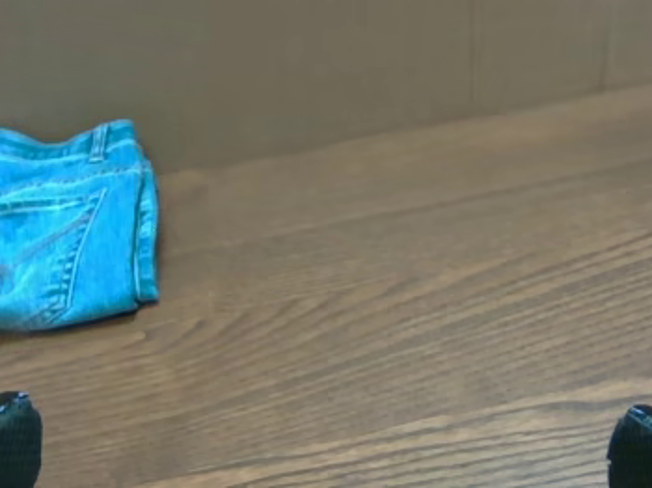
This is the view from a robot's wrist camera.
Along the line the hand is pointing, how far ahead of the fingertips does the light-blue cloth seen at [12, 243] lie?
It's 12.7 inches.

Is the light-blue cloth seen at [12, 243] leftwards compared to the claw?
yes

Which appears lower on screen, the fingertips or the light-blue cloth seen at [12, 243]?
The fingertips are lower in the 2D image.

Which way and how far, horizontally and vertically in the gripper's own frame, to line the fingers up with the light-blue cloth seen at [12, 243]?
Move 9.4 inches left and 5.7 inches down.

